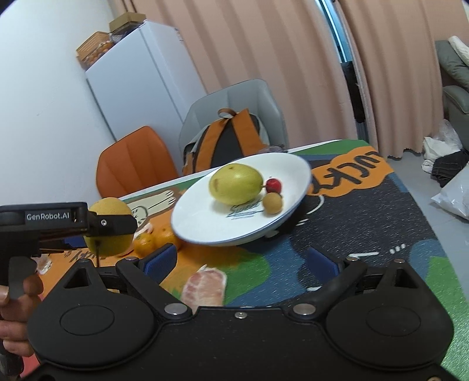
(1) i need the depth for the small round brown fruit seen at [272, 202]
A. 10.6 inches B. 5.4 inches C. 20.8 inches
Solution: A.
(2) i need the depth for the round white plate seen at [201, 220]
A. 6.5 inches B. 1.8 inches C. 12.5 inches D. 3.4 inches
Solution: C.
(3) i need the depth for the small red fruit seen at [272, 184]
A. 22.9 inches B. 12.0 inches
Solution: B.
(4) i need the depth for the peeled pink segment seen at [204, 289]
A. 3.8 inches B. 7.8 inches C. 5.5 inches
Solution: B.
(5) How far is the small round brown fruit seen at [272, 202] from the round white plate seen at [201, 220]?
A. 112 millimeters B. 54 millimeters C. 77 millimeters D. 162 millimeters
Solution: A.
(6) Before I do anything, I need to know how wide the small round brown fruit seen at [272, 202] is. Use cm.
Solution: 2.5 centimeters
